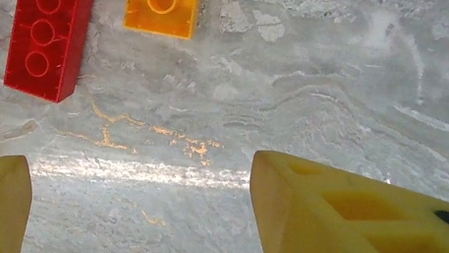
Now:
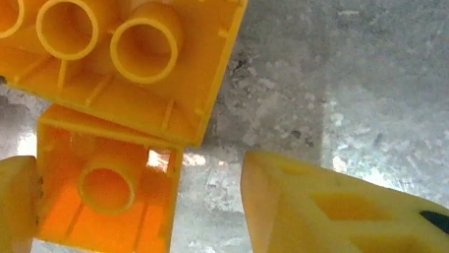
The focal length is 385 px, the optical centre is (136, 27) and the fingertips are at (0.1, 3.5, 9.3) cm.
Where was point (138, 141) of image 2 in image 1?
out of view
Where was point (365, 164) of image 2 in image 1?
out of view
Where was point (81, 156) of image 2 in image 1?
out of view
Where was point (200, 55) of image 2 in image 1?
out of view
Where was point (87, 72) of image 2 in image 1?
out of view
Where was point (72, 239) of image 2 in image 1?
[142, 26]
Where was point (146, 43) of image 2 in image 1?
out of view
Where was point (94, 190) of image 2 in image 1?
[156, 0]
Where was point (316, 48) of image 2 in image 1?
out of view
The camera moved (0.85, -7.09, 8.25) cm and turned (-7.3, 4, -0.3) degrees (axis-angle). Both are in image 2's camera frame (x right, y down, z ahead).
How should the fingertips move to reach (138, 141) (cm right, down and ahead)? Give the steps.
In image 1: out of view, so can't triangulate
Estimated depth ≈ 8.1 cm
Right of the camera = (x - centre x) · depth / focal length = (138 - 136) · 8.1 / 385 = 0.0 cm
Down from the camera = (y - centre y) · depth / focal length = (141 - 27) · 8.1 / 385 = 2.4 cm
Offset = (right, down, depth) - fingertips = (0.0, 2.4, 8.1) - (0.1, 3.5, 9.3) = (-0.1, -1.1, -1.2) cm
Between the fingers? maybe
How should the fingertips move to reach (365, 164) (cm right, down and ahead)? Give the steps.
In image 1: out of view, so can't triangulate
Estimated depth ≈ 9.3 cm
Right of the camera = (x - centre x) · depth / focal length = (365 - 136) · 9.3 / 385 = 5.5 cm
Down from the camera = (y - centre y) · depth / focal length = (164 - 27) · 9.3 / 385 = 3.3 cm
Offset = (right, down, depth) - fingertips = (5.5, 3.3, 9.3) - (0.1, 3.5, 9.3) = (5.4, -0.2, 0.0) cm
Between the fingers? no
